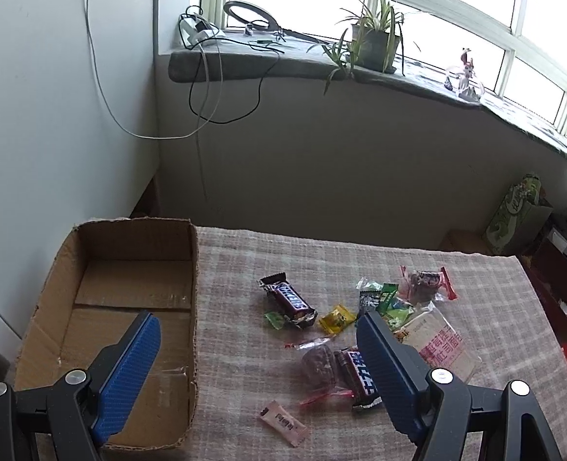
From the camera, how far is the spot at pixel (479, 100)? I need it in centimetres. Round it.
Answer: About 71 cm
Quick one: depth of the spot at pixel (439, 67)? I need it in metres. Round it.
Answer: About 1.25 m
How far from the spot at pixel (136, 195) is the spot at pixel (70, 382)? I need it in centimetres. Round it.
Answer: About 67 cm
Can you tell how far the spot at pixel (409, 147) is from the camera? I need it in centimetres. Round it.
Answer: About 76 cm
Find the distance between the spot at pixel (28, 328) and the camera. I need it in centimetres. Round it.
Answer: About 20 cm
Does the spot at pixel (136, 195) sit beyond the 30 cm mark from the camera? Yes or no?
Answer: Yes
